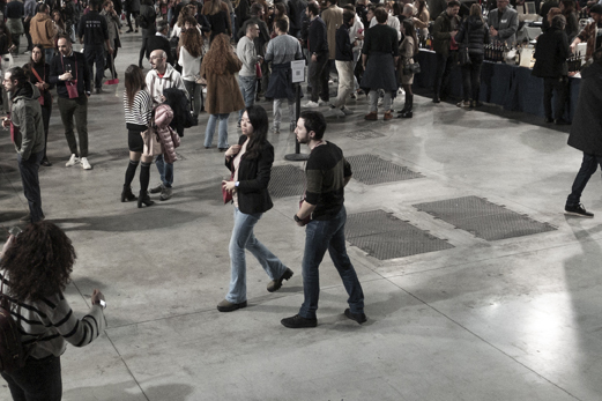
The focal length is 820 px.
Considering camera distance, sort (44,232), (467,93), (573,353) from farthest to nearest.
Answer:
(467,93), (573,353), (44,232)

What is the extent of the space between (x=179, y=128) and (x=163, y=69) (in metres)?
0.75

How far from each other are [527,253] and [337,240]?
8.43ft

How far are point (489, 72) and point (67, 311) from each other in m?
11.4

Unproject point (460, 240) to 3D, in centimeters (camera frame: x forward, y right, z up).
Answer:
(823, 146, -36)

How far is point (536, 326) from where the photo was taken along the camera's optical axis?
653 centimetres

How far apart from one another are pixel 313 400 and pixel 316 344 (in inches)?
29.4

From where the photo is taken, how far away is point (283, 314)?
652cm

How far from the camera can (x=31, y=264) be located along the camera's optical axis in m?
3.65

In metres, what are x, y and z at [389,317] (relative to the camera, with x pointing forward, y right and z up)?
(6.57, 0.64, -0.87)

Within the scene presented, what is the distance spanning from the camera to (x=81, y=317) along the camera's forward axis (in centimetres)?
393

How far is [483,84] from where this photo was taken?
14282mm

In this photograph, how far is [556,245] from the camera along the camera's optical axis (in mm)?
8144

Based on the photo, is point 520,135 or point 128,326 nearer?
point 128,326

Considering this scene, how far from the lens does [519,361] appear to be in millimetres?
6008

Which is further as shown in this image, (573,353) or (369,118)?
(369,118)

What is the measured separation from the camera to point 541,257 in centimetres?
787

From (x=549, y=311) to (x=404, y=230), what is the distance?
1.97 meters

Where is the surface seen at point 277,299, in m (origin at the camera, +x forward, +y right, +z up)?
(6.80, -0.21, -0.79)

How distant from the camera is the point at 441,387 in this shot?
5609mm

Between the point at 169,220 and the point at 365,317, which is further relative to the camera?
the point at 169,220

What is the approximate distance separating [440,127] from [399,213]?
13.7 ft

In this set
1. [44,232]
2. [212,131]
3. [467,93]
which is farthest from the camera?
[467,93]
